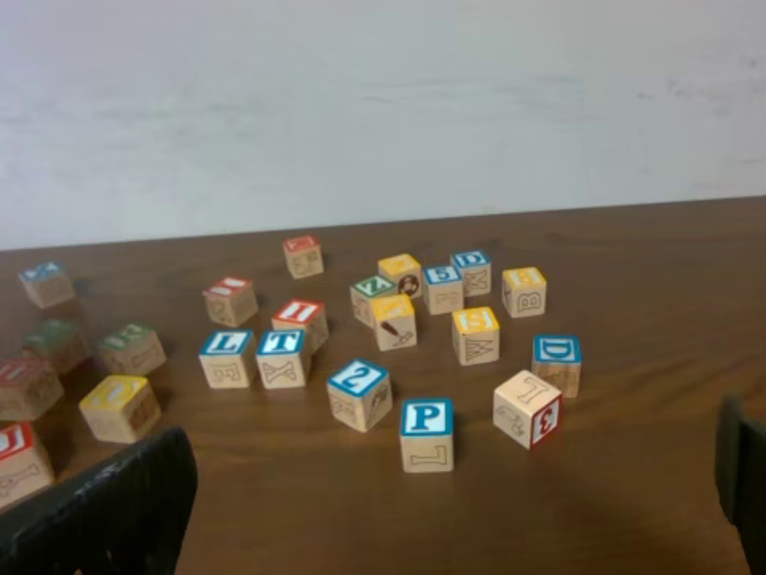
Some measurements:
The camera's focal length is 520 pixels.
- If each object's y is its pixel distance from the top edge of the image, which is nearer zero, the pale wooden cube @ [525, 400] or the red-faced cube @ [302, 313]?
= the red-faced cube
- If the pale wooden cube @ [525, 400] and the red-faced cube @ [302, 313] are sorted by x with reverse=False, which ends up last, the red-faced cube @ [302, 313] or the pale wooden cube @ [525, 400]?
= the pale wooden cube
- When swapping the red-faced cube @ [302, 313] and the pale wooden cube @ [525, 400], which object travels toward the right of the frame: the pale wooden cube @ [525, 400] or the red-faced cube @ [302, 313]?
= the red-faced cube
